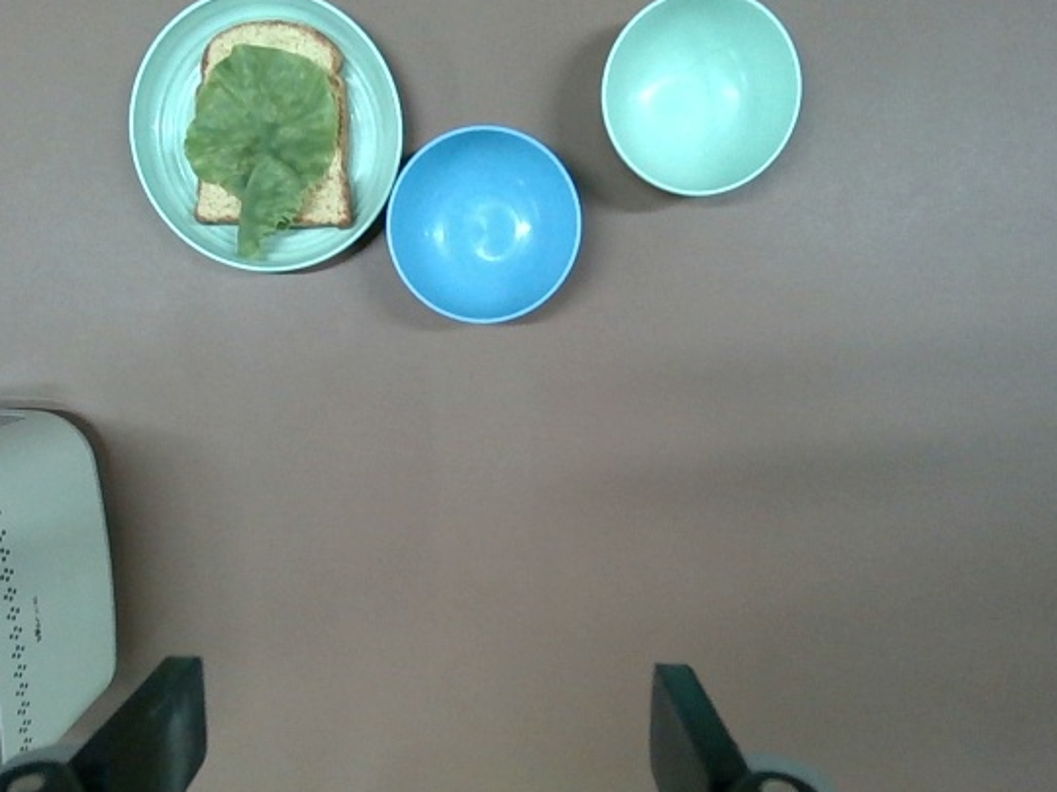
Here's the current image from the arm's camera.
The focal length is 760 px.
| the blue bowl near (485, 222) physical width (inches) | 5.3 |
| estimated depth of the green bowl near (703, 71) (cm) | 54.6 |
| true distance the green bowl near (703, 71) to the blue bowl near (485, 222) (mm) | 190 |
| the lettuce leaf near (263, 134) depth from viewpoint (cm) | 54.0 |
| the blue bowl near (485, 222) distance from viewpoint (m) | 0.570 |
